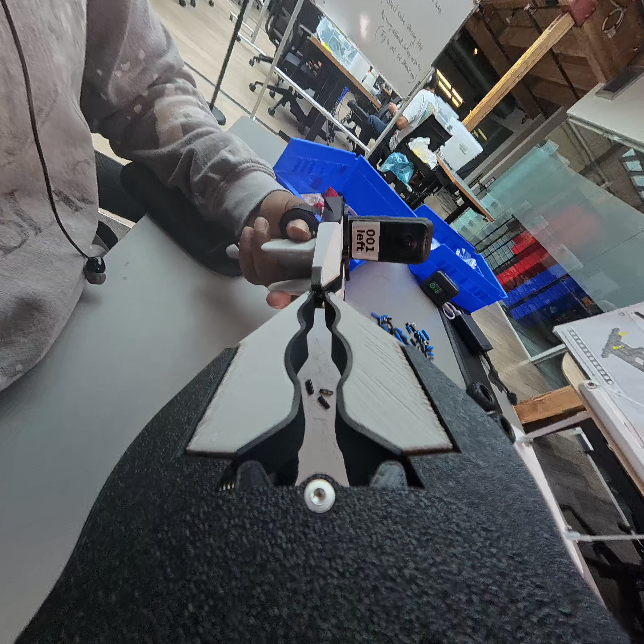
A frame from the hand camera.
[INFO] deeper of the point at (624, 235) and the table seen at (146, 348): the point at (624, 235)
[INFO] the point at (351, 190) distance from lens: 66 cm
